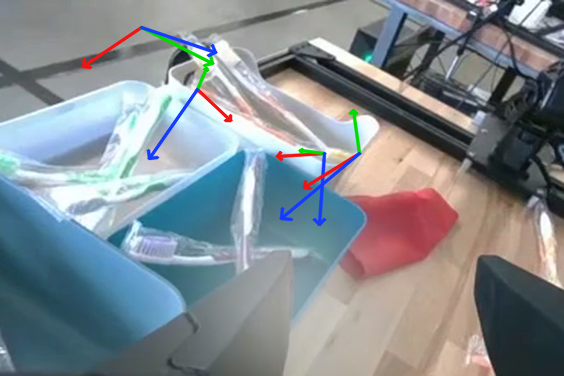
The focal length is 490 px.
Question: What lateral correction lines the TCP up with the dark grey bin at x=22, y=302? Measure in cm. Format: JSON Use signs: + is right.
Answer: {"right_cm": -21.7}

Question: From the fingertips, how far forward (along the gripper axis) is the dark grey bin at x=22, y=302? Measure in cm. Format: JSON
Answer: {"value_cm": 17.5}

